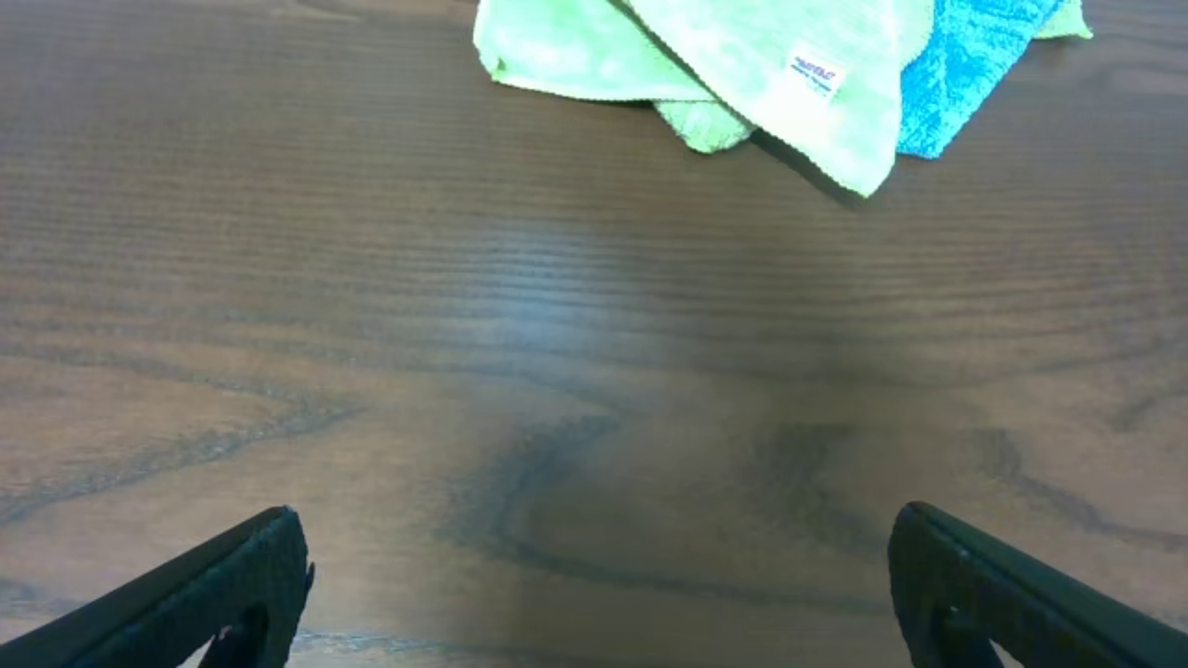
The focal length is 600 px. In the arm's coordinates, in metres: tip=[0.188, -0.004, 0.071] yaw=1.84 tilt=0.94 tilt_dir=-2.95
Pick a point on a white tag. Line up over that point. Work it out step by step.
White tag: pixel (810, 67)
Spot straight below the gripper: (560, 600)
Offset right in the image ≈ 0.083 m
Offset up in the image ≈ 0.171 m
Image right, in the arm's axes = (cos(yaw), sin(yaw)) = (cos(1.84), sin(1.84)) = (-0.266, 0.964)
Image up, in the arm's axes = (-sin(yaw), cos(yaw)) = (-0.964, -0.266)
Move = offset right × image right + offset up × image up = 0.083 × (-0.266, 0.964) + 0.171 × (-0.964, -0.266) = (-0.187, 0.035) m
Goal = tip + move = (0.188, -0.004) + (-0.187, 0.035) = (0.001, 0.031) m
Distance to move = √((-0.187)² + 0.035²) = 0.190 m
Lined up before moving (within 0.02 m)? 0.190 ≥ 0.02, so no
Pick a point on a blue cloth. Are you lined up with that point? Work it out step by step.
Blue cloth: pixel (984, 28)
Spot straight below the gripper: (560, 600)
Offset right in the image ≈ 0.180 m
Offset up in the image ≈ 0.230 m
Image right, in the arm's axes = (cos(yaw), sin(yaw)) = (cos(1.84), sin(1.84)) = (-0.266, 0.964)
Image up, in the arm's axes = (-sin(yaw), cos(yaw)) = (-0.964, -0.266)
Move = offset right × image right + offset up × image up = 0.180 × (-0.266, 0.964) + 0.230 × (-0.964, -0.266) = (-0.270, 0.112) m
Goal = tip + move = (0.188, -0.004) + (-0.270, 0.112) = (-0.082, 0.108) m
Distance to move = √((-0.270)² + 0.112²) = 0.292 m
Lined up (within 0.02 m)? 0.292 ≥ 0.02, so no
